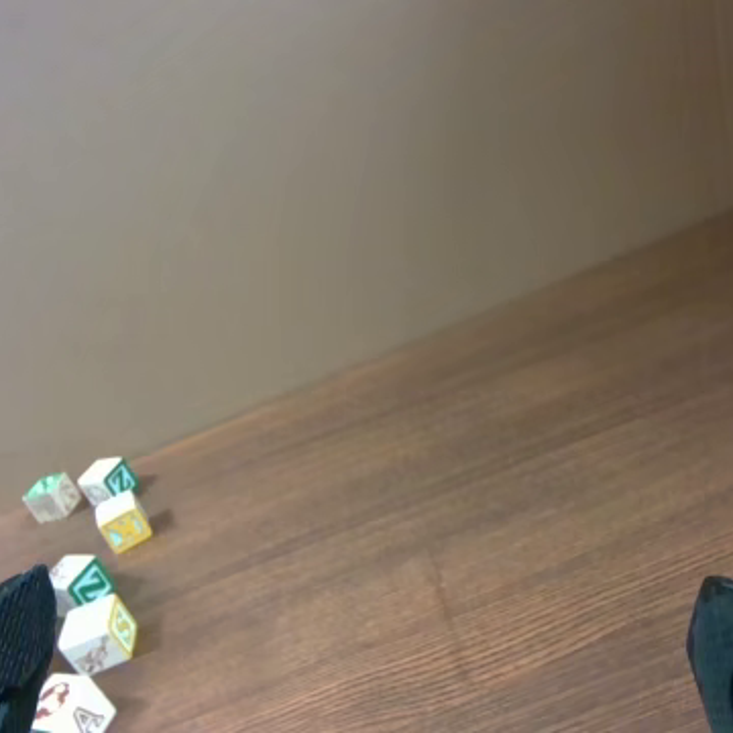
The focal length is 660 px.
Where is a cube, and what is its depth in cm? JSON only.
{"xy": [100, 630], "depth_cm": 37.2}
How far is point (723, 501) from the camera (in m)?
0.329
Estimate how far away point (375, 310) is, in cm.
62.6
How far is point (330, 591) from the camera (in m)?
0.374
